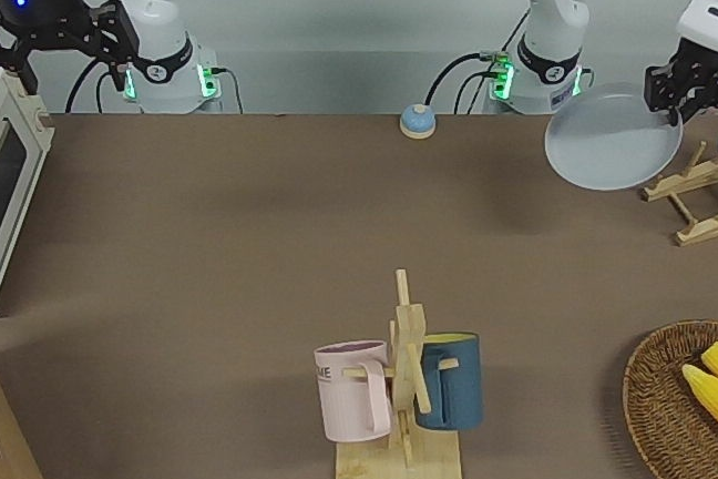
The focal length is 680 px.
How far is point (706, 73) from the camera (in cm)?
87.5
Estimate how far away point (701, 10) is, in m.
0.772
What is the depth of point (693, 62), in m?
0.845
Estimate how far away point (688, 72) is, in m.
0.871
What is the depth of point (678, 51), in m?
0.860
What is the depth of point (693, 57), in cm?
84.1
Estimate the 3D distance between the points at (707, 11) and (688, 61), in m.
0.086
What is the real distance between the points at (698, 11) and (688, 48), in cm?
7.3
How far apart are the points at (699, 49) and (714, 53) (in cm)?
1.7
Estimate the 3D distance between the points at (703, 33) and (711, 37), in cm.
1.0
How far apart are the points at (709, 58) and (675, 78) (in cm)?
5.6
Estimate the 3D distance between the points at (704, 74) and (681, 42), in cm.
5.7
